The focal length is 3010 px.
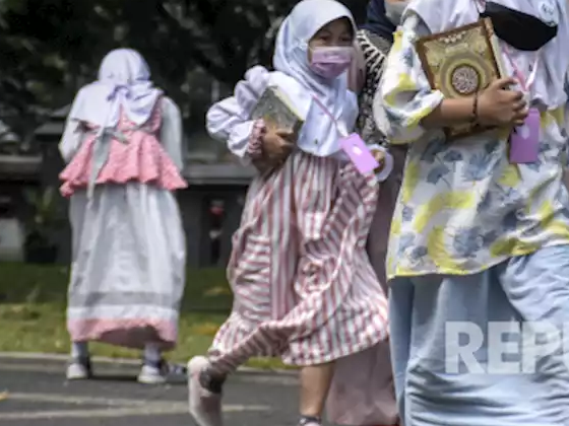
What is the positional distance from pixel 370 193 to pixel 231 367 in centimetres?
86

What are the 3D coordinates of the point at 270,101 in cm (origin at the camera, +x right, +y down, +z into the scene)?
(-5, -40, 1092)

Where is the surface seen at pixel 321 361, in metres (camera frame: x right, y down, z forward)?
(0.13, 0.53, 10.64)

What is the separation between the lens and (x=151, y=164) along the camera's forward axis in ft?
53.5

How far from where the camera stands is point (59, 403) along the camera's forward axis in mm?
13114

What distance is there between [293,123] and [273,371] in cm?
486

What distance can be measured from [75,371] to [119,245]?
115 cm

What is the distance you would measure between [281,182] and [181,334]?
304 inches

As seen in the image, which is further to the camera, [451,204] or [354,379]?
[354,379]

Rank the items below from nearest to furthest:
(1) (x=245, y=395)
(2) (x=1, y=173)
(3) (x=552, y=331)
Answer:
(3) (x=552, y=331) → (1) (x=245, y=395) → (2) (x=1, y=173)

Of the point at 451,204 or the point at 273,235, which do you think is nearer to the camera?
the point at 451,204

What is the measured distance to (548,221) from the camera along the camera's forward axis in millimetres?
7528

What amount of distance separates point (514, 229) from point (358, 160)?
10.4 ft

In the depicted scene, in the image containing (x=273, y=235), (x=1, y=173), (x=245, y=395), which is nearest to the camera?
(x=273, y=235)

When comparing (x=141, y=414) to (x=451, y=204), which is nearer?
(x=451, y=204)

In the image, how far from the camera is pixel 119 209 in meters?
16.5

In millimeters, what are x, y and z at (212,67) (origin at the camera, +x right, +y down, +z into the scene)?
(-786, -1599, 32969)

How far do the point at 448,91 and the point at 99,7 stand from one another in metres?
22.6

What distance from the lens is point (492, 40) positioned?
7.41 m

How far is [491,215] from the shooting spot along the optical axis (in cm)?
752

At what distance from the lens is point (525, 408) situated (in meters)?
7.39

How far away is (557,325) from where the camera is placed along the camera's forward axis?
24.3 ft

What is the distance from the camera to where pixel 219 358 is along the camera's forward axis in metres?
10.7
